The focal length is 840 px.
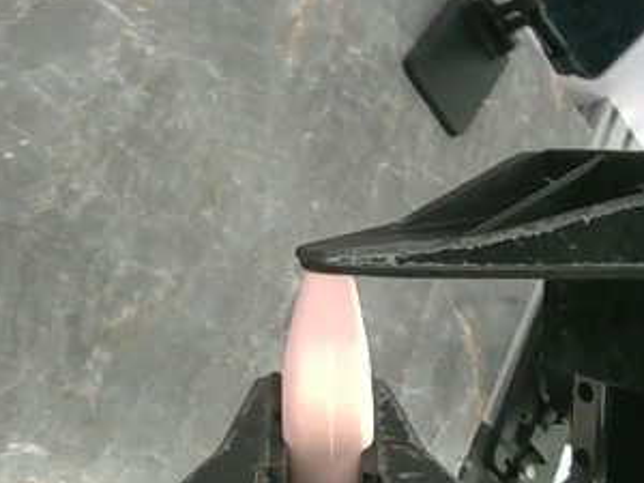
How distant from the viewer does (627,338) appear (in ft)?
0.695

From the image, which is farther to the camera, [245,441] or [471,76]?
[471,76]

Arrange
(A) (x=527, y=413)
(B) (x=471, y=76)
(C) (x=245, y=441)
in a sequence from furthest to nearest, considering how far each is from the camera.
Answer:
1. (B) (x=471, y=76)
2. (A) (x=527, y=413)
3. (C) (x=245, y=441)

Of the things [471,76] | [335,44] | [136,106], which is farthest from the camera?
[471,76]

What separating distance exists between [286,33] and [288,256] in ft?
0.476

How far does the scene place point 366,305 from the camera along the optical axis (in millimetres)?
531

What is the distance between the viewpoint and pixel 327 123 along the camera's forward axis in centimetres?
54.4

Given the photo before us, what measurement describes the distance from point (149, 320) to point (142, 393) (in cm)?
3.7

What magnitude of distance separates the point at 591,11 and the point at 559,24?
24mm

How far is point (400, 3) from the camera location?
622mm

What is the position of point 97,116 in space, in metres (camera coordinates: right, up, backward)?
(-0.114, 0.063, -0.433)

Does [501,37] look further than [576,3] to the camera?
Yes

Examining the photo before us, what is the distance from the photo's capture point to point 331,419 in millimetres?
110

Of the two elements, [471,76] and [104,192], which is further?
[471,76]

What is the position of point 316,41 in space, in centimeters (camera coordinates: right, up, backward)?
(-0.3, 12.9, -55.4)

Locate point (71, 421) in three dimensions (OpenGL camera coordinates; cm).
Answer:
(-11.5, -8.4, -38.7)

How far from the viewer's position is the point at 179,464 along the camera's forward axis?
1.375ft

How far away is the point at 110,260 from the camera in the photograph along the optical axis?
419 mm

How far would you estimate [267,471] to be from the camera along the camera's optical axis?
0.100 metres

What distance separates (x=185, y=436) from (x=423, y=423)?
0.182 meters

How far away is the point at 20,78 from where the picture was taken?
16.10 inches

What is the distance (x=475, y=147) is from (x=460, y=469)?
0.244 m

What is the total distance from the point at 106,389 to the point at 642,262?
296mm
